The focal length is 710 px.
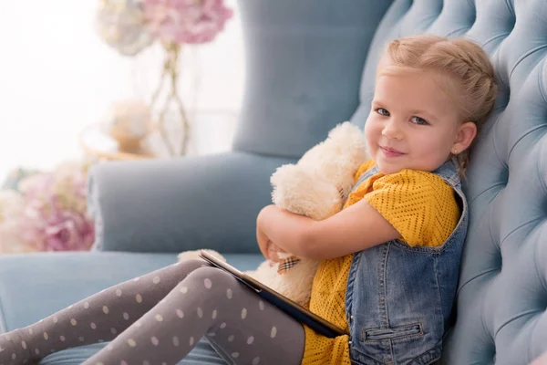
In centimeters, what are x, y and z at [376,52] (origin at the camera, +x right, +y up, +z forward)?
(25, 32, 174)

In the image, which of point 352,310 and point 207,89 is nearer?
point 352,310

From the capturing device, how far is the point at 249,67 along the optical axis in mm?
1925

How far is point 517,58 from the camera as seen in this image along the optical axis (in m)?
1.12

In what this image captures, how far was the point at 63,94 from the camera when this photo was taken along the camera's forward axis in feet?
8.90

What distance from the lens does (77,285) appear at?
145 cm

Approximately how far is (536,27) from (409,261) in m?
0.41

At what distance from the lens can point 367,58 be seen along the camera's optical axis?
71.0 inches

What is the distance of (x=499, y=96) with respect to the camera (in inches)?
45.9

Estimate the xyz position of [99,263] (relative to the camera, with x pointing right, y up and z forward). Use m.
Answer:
(-0.38, -0.18, 1.57)

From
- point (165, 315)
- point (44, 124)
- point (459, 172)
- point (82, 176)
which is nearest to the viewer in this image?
point (165, 315)

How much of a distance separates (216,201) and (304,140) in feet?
0.95

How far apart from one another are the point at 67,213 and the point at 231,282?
1211mm

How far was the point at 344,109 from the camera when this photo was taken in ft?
6.00

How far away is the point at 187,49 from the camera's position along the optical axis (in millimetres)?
2811

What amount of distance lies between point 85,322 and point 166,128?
155 cm

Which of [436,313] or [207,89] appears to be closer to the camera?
[436,313]

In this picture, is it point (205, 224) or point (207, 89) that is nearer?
point (205, 224)

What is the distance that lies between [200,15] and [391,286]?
135 cm

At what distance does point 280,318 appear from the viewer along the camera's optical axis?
112cm

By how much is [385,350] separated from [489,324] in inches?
6.6

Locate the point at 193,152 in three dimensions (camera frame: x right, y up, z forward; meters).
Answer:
(-0.32, 0.12, 2.84)

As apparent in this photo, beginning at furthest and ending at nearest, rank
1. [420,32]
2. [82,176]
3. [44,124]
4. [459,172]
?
[44,124] → [82,176] → [420,32] → [459,172]
